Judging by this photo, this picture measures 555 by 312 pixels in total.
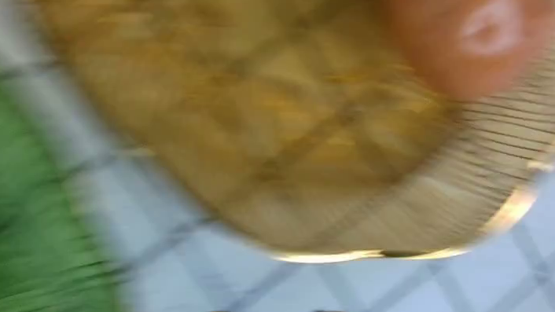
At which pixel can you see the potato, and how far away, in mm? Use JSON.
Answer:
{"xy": [470, 7], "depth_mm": 274}

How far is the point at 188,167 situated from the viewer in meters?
0.257

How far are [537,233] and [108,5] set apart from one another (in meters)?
0.235

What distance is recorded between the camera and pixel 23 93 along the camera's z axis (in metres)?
0.261

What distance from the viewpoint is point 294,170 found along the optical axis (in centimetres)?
30.2

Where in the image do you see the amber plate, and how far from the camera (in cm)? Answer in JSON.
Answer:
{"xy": [244, 93], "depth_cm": 29.4}

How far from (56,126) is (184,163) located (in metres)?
0.052

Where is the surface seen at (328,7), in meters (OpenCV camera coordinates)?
(0.022, -0.064, 0.311)

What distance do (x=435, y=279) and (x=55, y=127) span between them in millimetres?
185

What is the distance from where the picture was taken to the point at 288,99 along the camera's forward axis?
0.992 feet

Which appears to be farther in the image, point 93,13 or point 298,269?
point 298,269

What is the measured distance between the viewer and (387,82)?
322 millimetres

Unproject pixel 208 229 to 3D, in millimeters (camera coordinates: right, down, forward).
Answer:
(-28, 30, 289)

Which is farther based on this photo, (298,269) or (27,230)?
(298,269)

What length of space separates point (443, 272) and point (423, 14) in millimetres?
125

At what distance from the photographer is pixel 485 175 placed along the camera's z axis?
1.042 feet

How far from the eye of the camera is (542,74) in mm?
333

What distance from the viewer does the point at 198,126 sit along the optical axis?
279 millimetres

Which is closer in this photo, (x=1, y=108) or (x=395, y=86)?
(x=1, y=108)
